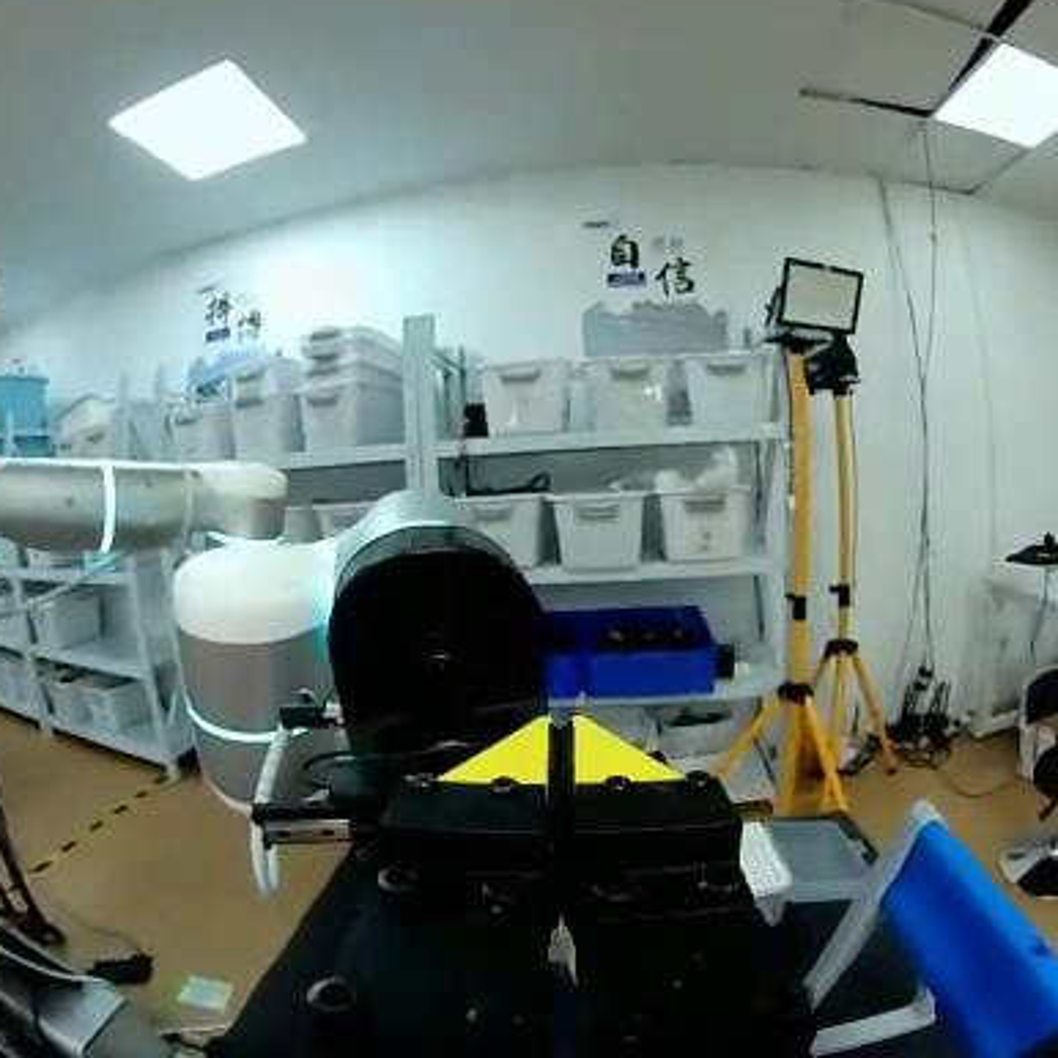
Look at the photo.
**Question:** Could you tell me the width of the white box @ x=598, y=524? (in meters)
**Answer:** 0.24 meters.

